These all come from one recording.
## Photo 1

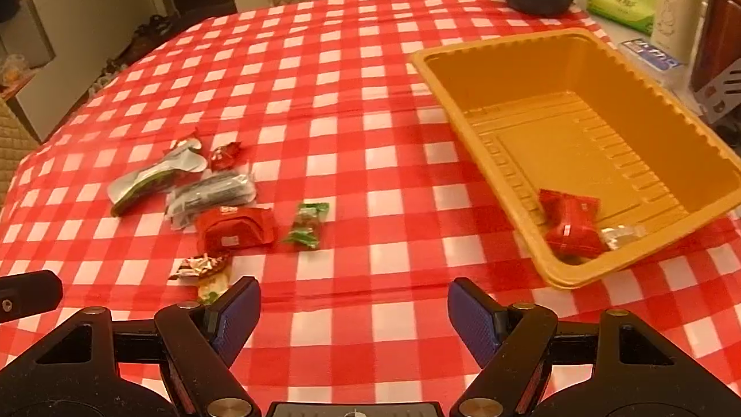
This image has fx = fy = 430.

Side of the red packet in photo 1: left.
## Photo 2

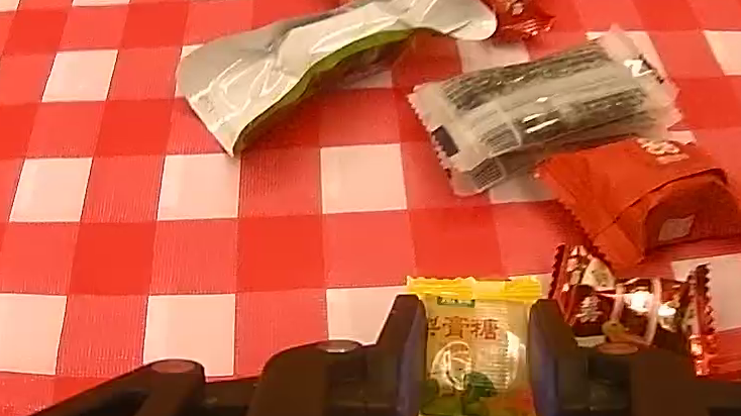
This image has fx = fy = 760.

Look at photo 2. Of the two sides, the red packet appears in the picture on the right.
